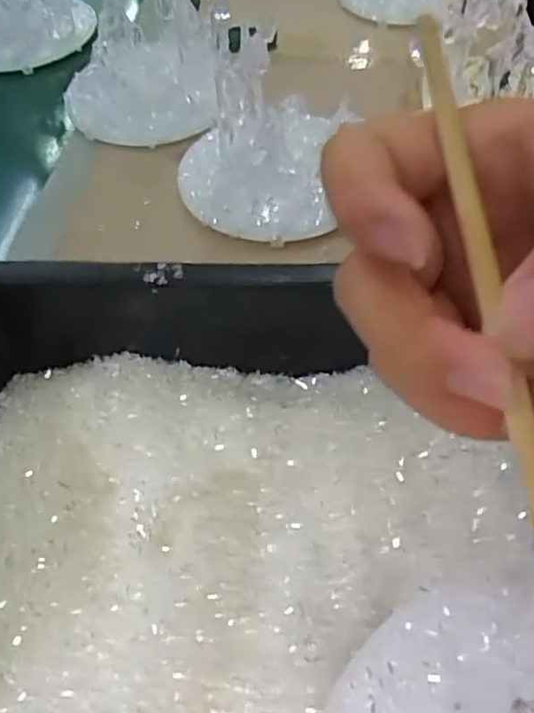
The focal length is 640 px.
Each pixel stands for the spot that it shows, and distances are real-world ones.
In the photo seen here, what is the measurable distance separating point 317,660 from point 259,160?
0.890 ft

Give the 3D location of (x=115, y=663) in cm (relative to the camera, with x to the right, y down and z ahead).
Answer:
(-5.1, 10.4, 22.2)

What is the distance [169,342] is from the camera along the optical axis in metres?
0.29

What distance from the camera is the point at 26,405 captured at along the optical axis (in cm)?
28.2

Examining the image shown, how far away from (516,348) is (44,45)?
0.55 meters

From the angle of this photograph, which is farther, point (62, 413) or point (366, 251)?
point (62, 413)

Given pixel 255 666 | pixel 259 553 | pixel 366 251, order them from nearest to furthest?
pixel 366 251 → pixel 255 666 → pixel 259 553

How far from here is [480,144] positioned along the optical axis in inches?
6.25

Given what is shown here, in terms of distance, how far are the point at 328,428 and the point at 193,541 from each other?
0.238 feet

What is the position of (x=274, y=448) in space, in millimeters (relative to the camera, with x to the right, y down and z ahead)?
(3, 39, 274)

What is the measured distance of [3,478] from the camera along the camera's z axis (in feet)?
0.86

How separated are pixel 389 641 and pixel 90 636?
122mm

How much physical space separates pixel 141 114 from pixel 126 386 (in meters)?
0.26

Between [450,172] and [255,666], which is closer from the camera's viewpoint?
[450,172]

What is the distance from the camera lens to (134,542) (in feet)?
0.83

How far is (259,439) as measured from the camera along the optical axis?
0.901 feet

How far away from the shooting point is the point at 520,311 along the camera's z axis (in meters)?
0.14

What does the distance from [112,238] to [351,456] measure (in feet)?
0.72

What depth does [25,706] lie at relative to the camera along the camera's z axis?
0.687ft

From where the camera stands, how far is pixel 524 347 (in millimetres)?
143

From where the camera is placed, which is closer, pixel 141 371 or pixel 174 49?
pixel 141 371

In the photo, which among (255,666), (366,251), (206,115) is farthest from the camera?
(206,115)

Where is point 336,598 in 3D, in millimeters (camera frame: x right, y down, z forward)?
(27, 92, 251)
